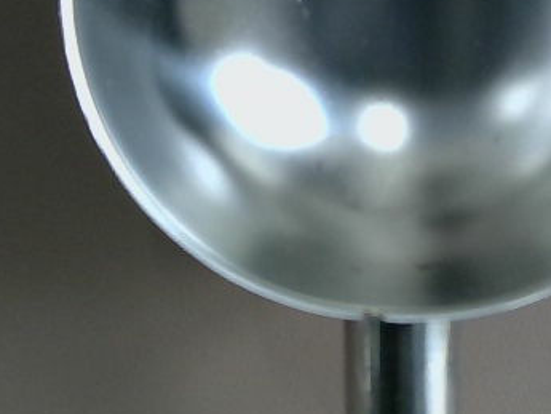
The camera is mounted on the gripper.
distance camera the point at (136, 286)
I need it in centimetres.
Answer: 17.8 centimeters.
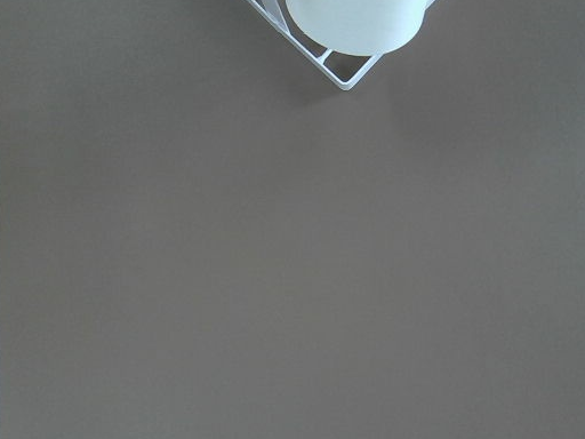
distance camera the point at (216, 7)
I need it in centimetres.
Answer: 37.5 centimeters.
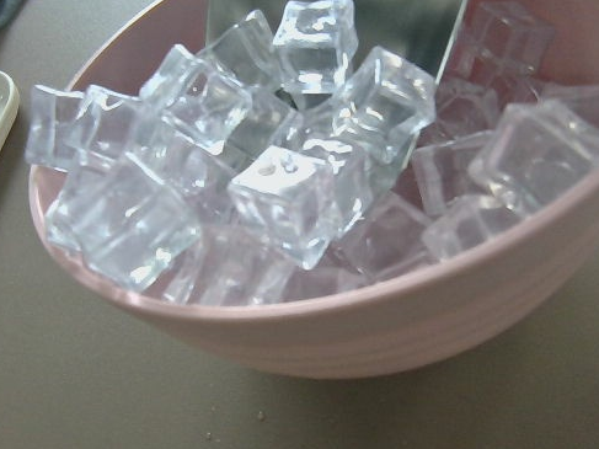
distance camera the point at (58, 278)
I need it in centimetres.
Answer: 28.5 centimeters.
